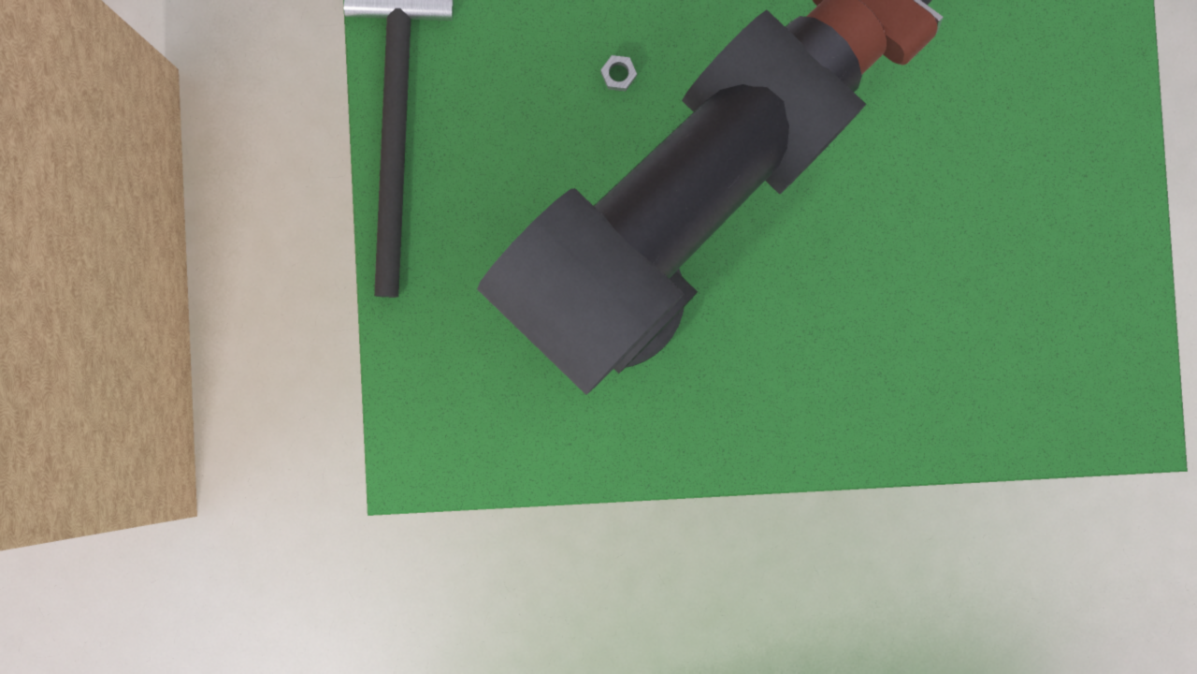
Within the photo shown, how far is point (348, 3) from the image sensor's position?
1967 mm

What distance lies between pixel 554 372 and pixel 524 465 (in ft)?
0.329

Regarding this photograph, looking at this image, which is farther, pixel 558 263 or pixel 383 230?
pixel 383 230

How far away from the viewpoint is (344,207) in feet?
8.959

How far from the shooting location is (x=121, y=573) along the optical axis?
106.37 inches

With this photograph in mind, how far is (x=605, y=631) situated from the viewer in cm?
269.7

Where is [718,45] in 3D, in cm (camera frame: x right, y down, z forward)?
(12.4, -30.1, 199.1)

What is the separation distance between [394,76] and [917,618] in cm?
118.5

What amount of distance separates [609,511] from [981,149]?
3.038 ft

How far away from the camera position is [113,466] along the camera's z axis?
7.399 ft

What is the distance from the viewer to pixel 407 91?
197.3cm

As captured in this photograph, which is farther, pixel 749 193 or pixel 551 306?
pixel 749 193

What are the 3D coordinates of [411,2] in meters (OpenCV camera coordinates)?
(-0.192, -0.342, 1.967)

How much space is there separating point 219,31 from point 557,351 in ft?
4.721

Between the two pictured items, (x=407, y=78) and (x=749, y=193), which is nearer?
(x=749, y=193)

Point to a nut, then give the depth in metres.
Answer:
[618,62], 1.975 metres

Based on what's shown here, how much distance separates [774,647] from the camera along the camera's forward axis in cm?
269.6

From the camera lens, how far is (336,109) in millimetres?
2739
